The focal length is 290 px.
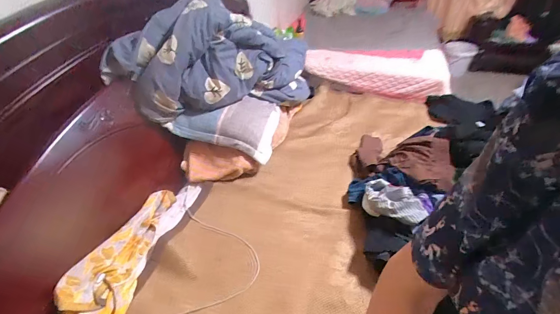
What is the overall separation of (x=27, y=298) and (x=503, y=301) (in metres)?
1.14

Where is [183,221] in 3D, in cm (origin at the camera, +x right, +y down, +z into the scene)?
(-36.5, 24.2, 109.8)

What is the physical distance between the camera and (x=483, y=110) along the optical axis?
148.4cm

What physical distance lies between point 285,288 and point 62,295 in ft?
2.00

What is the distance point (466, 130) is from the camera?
3.762 ft

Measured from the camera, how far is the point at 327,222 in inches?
41.98

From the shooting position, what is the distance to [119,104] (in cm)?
101.6

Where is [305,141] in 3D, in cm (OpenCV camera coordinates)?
(12.6, -7.8, 144.6)

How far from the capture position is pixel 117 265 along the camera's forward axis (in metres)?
0.93

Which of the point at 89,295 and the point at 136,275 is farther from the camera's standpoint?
the point at 136,275

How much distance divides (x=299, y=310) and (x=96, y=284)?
60.5 cm

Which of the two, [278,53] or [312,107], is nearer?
[278,53]

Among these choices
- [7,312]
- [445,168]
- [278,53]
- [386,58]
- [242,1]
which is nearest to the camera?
[7,312]

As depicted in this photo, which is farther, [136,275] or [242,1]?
[242,1]

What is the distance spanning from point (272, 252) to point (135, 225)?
1.569 ft

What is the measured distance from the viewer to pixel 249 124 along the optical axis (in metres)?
1.24

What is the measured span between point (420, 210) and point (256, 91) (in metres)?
0.88

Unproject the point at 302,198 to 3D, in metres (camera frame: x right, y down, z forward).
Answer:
(0.092, 0.168, 1.181)

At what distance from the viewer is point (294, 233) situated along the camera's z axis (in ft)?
3.42

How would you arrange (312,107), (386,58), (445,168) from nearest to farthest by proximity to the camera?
(445,168) → (312,107) → (386,58)

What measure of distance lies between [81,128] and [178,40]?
46.1 cm

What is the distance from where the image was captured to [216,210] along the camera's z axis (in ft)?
3.67

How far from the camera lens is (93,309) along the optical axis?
823 millimetres
